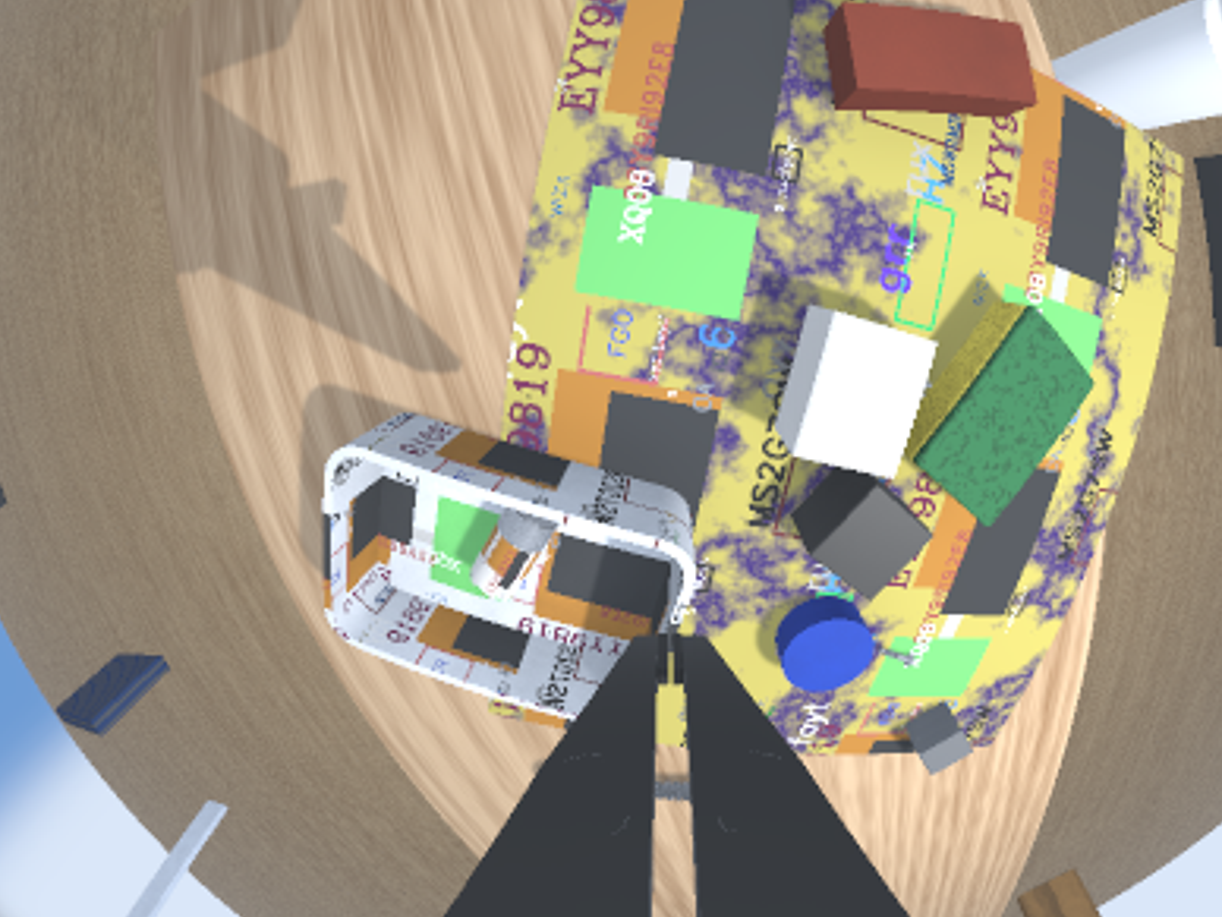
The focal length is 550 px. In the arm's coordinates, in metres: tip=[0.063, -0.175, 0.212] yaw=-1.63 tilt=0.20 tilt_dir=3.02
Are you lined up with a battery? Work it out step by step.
Battery: pixel (511, 553)
Spot straight below the gripper: (670, 451)
Offset right in the image ≈ -0.075 m
Offset up in the image ≈ -0.040 m
Image right, in the arm's axes = (cos(yaw), sin(yaw)) = (cos(-1.63), sin(-1.63)) = (-0.059, -0.998)
Image up, in the arm's axes = (-sin(yaw), cos(yaw)) = (0.998, -0.059)
Move = offset right × image right + offset up × image up = -0.075 × (-0.059, -0.998) + (-0.040) × (0.998, -0.059) = (-0.035, 0.077) m
Target = tip + move = (0.063, -0.175) + (-0.035, 0.077) = (0.028, -0.098) m
Length of the move = √((-0.035)² + 0.077²) = 0.085 m
Lined up (within 0.02 m)? 0.085 ≥ 0.02, so no
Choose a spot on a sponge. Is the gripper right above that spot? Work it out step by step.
Sponge: pixel (996, 408)
Spot straight below the gripper: (670, 451)
Offset right in the image ≈ 0.149 m
Offset up in the image ≈ 0.029 m
Image right, in the arm's axes = (cos(yaw), sin(yaw)) = (cos(-1.63), sin(-1.63)) = (-0.059, -0.998)
Image up, in the arm's axes = (-sin(yaw), cos(yaw)) = (0.998, -0.059)
Move = offset right × image right + offset up × image up = 0.149 × (-0.059, -0.998) + 0.029 × (0.998, -0.059) = (0.020, -0.150) m
Target = tip + move = (0.063, -0.175) + (0.020, -0.150) = (0.083, -0.325) m
Length of the move = √(0.020² + (-0.150)²) = 0.151 m
Lined up (within 0.02 m)? 0.151 ≥ 0.02, so no
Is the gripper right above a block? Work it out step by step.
Block: pixel (851, 392)
Spot straight below the gripper: (670, 451)
Offset right in the image ≈ 0.073 m
Offset up in the image ≈ 0.038 m
Image right, in the arm's axes = (cos(yaw), sin(yaw)) = (cos(-1.63), sin(-1.63)) = (-0.059, -0.998)
Image up, in the arm's axes = (-sin(yaw), cos(yaw)) = (0.998, -0.059)
Move = offset right × image right + offset up × image up = 0.073 × (-0.059, -0.998) + 0.038 × (0.998, -0.059) = (0.034, -0.075) m
Target = tip + move = (0.063, -0.175) + (0.034, -0.075) = (0.097, -0.250) m
Length of the move = √(0.034² + (-0.075)²) = 0.082 m
Lined up (within 0.02 m)? 0.082 ≥ 0.02, so no
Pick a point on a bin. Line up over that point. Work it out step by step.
Bin: pixel (436, 537)
Spot straight below the gripper: (670, 451)
Offset right in the image ≈ -0.125 m
Offset up in the image ≈ -0.048 m
Image right, in the arm's axes = (cos(yaw), sin(yaw)) = (cos(-1.63), sin(-1.63)) = (-0.059, -0.998)
Image up, in the arm's axes = (-sin(yaw), cos(yaw)) = (0.998, -0.059)
Move = offset right × image right + offset up × image up = -0.125 × (-0.059, -0.998) + (-0.048) × (0.998, -0.059) = (-0.041, 0.128) m
Target = tip + move = (0.063, -0.175) + (-0.041, 0.128) = (0.022, -0.047) m
Length of the move = √((-0.041)² + 0.128²) = 0.134 m
Lined up before the move (within 0.02 m)? 0.134 ≥ 0.02, so no
